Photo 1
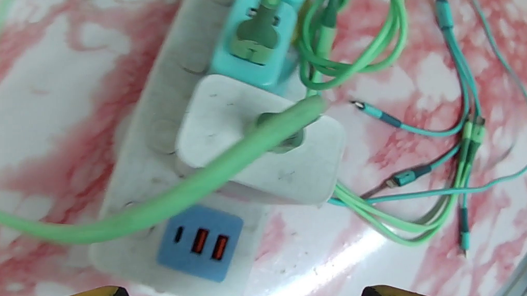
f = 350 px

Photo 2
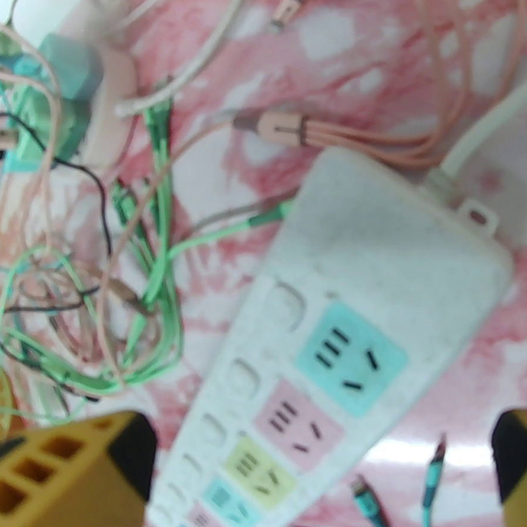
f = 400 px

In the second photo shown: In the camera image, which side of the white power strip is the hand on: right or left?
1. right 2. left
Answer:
2
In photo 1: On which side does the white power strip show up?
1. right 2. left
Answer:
2
